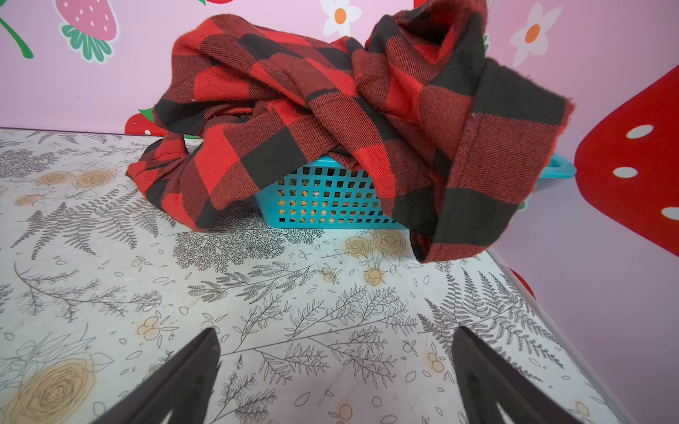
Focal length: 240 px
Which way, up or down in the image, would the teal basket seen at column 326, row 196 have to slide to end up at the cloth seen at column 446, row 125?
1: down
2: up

2

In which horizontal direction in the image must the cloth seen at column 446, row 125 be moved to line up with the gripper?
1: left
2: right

1

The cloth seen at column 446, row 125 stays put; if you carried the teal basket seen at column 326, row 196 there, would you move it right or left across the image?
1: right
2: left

1

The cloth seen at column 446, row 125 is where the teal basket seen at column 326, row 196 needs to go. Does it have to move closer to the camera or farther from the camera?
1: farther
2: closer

2

